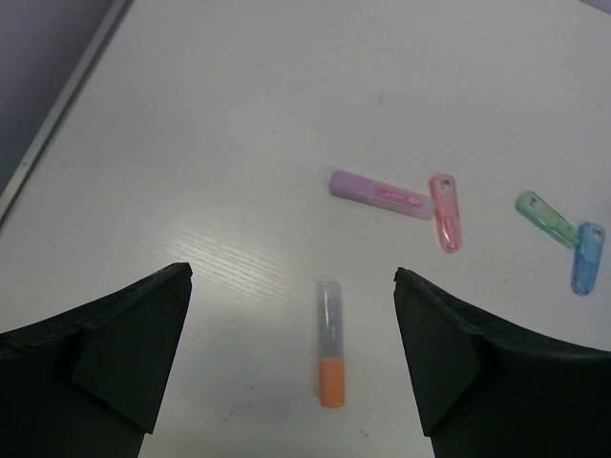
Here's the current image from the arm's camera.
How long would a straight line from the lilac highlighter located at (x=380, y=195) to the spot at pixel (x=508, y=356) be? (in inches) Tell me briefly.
They're about 13.2 inches apart.
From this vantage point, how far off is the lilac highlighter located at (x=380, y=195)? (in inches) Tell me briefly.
I'd say 15.5 inches.
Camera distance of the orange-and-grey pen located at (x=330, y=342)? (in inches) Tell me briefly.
14.6 inches.
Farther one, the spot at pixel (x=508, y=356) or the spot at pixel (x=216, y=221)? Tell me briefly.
Farther: the spot at pixel (x=216, y=221)
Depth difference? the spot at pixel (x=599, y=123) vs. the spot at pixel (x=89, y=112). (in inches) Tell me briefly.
3.9 inches behind.
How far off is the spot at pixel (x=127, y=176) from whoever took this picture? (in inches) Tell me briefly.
14.6 inches or so.
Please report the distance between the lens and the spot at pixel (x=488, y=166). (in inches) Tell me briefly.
The depth is 17.2 inches.
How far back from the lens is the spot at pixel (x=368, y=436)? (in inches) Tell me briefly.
14.1 inches, roughly.
